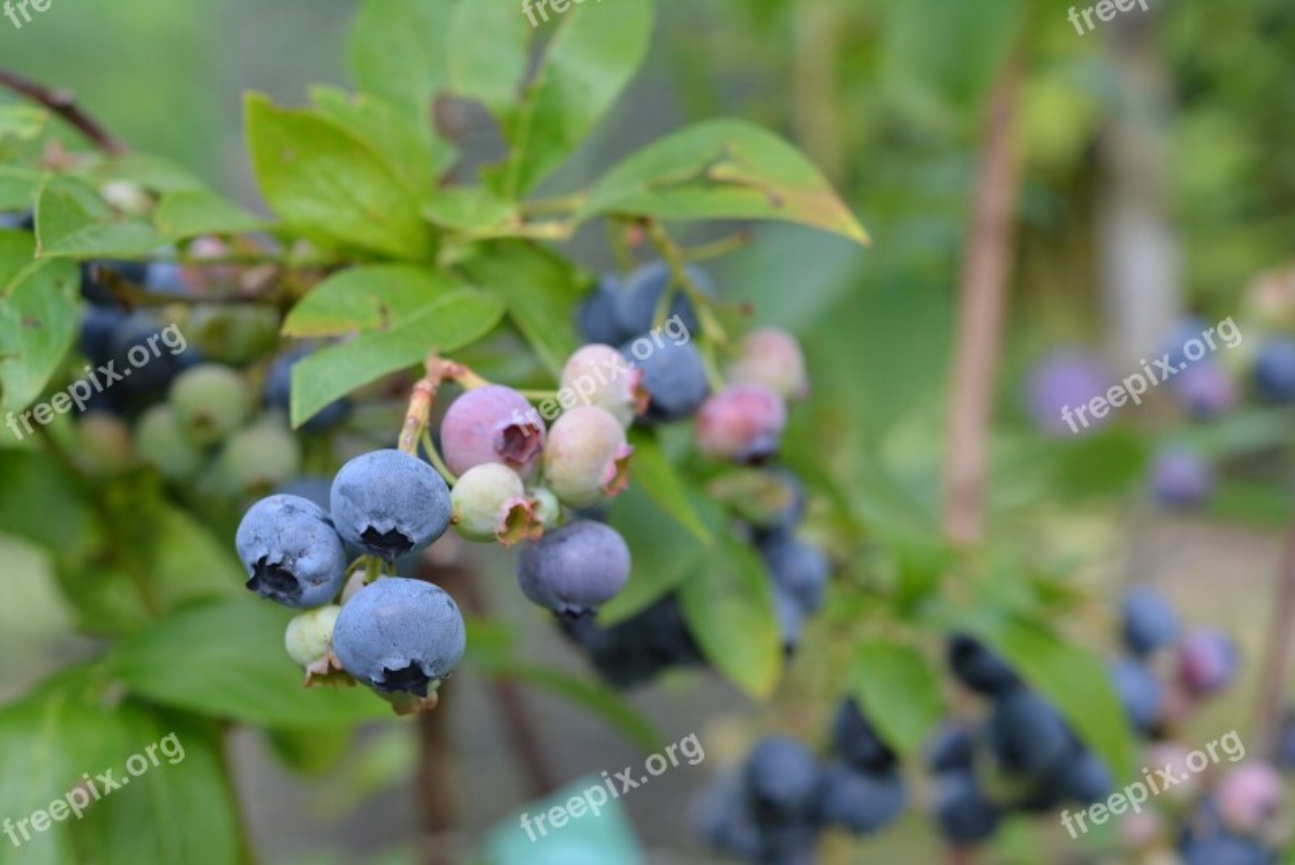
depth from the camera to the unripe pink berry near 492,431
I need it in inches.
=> About 9.2 in.
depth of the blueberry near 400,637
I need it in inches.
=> About 8.5 in.
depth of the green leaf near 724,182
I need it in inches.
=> About 11.2 in.
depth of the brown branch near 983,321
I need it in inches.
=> About 17.6 in.
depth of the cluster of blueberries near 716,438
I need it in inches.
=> About 10.9 in.
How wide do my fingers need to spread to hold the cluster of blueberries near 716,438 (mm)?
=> About 33 mm.
